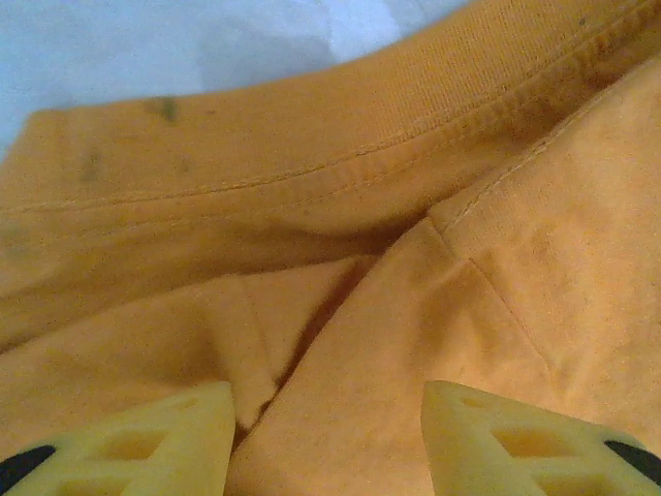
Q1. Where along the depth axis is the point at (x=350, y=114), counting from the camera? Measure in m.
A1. 0.09 m

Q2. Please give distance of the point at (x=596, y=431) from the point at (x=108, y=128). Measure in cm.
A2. 11 cm

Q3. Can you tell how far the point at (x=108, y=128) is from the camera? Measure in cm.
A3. 8 cm

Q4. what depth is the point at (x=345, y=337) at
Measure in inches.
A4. 4 in

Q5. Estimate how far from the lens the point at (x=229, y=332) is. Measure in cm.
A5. 9 cm

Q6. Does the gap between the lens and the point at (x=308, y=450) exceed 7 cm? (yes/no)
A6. yes

